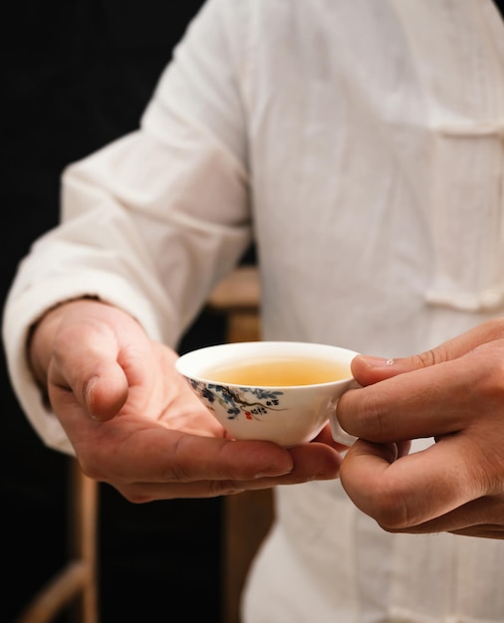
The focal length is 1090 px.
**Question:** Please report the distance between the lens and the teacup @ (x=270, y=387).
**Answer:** 484 mm

